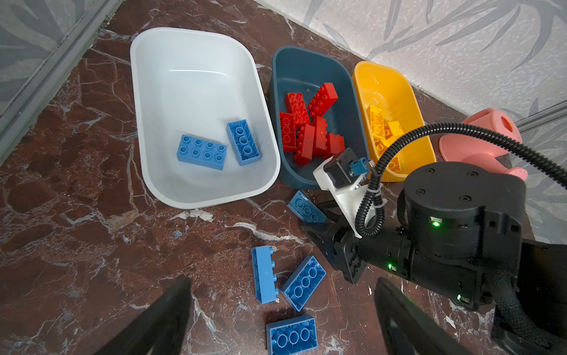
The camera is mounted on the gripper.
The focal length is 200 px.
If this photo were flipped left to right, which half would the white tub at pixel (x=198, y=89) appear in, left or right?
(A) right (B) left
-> (A)
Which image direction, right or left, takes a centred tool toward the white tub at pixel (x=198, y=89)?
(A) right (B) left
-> (B)
